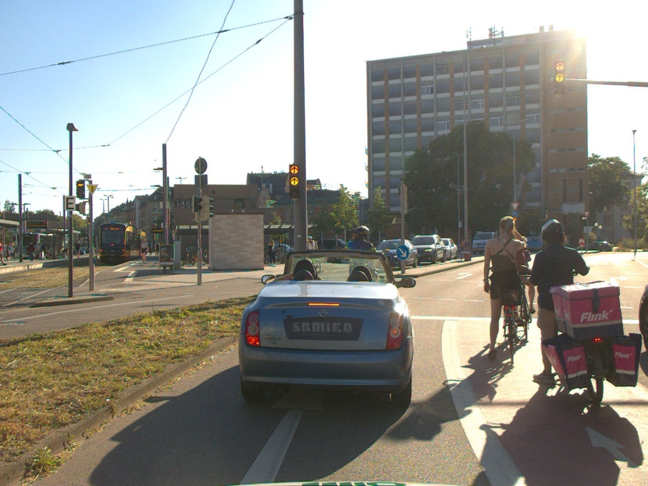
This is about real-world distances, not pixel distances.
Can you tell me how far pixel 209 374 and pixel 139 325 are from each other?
3409mm

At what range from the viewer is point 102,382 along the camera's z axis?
639 cm

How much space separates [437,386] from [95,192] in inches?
681

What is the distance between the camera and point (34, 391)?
618cm

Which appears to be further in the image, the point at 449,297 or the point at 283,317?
the point at 449,297

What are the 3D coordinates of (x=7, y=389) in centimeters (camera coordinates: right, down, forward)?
(-303, 134, 625)

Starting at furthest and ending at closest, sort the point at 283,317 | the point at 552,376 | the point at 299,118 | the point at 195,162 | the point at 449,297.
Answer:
1. the point at 195,162
2. the point at 449,297
3. the point at 299,118
4. the point at 552,376
5. the point at 283,317

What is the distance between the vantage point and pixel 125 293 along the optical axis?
20.8 metres

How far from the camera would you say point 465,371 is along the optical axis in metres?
7.84

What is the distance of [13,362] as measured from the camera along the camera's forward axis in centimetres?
757

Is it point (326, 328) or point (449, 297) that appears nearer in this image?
point (326, 328)

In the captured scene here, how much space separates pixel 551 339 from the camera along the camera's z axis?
6851 millimetres

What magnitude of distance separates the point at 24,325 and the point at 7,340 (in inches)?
137

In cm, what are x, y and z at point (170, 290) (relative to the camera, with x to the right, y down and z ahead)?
(-514, 152, 2191)

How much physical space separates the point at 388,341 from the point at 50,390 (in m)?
3.27

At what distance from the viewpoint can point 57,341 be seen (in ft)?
29.1

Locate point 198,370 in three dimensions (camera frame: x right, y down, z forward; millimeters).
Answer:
(-1480, 1431, 7702)

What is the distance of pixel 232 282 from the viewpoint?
25.6 metres

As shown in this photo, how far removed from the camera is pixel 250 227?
3466cm

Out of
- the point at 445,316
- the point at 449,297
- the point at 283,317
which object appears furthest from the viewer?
the point at 449,297

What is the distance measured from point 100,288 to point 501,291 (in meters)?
17.1

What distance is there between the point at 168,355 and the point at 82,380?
5.28 feet
